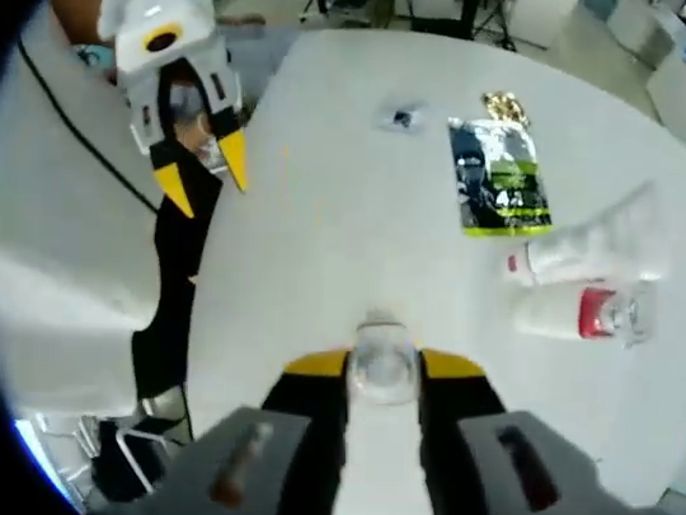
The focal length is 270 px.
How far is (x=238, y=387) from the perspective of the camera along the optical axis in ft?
0.916

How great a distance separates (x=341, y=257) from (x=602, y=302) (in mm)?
245

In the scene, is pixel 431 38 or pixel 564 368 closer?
pixel 564 368

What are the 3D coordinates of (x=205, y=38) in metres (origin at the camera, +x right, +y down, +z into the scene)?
(-0.108, -0.149, 0.123)

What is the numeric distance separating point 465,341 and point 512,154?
23.6 cm

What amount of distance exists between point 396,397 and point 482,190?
257mm

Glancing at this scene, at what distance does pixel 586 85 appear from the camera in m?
0.263

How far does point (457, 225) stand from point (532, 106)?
0.809 feet

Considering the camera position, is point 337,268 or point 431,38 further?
point 431,38

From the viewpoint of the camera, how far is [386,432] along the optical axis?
24.4cm

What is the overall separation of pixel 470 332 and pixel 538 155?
0.247 meters

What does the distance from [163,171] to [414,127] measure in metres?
0.283

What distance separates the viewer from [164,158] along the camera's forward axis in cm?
16.2

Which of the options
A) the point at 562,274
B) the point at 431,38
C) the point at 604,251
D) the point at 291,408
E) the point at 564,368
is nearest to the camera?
the point at 291,408

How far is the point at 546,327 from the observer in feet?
0.554

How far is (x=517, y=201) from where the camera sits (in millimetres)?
257

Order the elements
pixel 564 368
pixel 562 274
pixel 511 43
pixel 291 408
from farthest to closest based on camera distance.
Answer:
pixel 511 43 → pixel 564 368 → pixel 562 274 → pixel 291 408

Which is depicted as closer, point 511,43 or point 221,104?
point 221,104

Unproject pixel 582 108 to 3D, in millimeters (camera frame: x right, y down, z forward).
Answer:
(400, -248, 259)

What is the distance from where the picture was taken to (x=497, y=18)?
41.31 inches

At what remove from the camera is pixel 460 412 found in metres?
0.061

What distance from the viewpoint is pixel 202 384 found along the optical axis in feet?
0.942

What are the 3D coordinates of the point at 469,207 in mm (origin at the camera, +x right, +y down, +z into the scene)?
(139, -54, 267)
